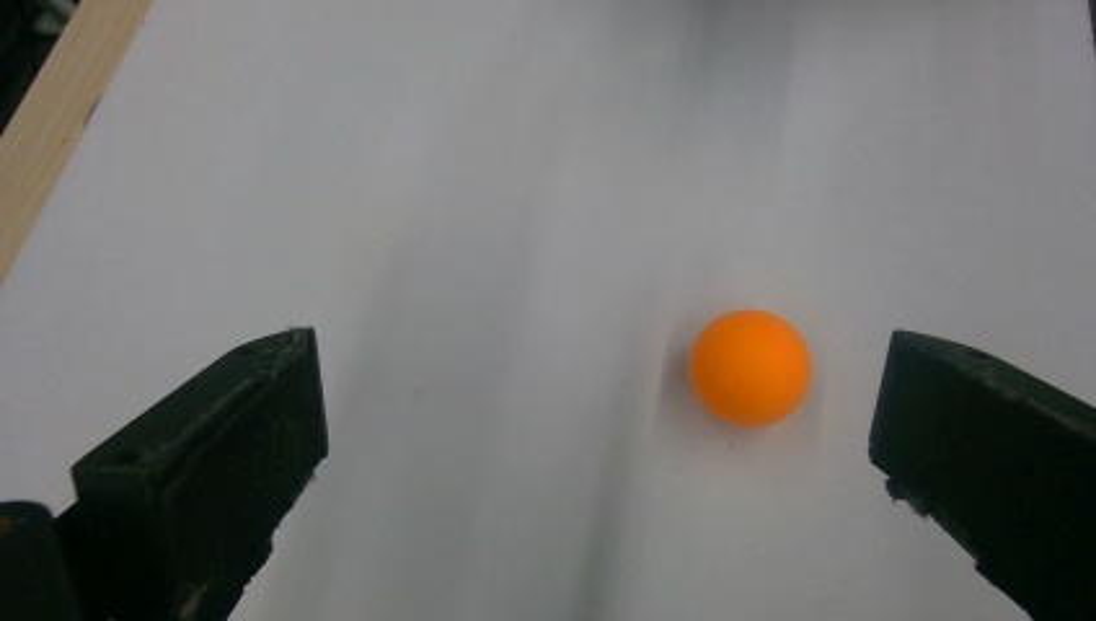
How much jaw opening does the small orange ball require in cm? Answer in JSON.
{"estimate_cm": 3.8}
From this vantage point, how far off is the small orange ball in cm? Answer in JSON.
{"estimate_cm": 18.3}
